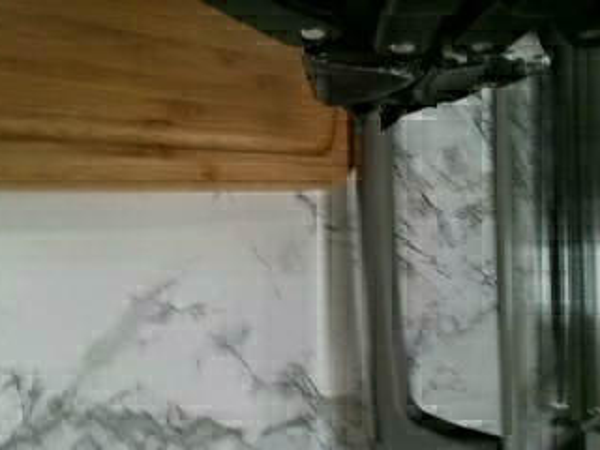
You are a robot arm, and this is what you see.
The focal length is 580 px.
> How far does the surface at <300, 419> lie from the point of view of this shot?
26.6cm
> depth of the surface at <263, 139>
23.5cm
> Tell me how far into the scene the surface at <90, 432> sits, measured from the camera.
20.5cm
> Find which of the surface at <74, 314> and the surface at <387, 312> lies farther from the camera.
the surface at <387, 312>
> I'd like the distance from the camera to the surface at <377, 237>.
25.4cm
